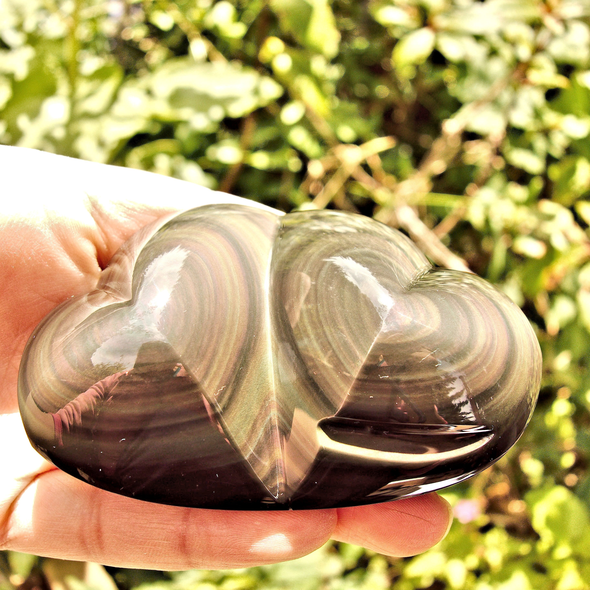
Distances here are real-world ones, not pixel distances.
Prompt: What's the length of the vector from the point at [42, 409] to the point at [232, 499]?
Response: about 1.7 inches

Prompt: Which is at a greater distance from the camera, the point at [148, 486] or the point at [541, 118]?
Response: the point at [541, 118]

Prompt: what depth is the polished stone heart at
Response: about 6.8 inches

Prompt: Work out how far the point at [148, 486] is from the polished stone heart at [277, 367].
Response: about 1.4 inches

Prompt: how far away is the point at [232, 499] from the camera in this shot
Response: about 6.8 inches

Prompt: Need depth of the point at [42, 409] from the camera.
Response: about 6.8 inches

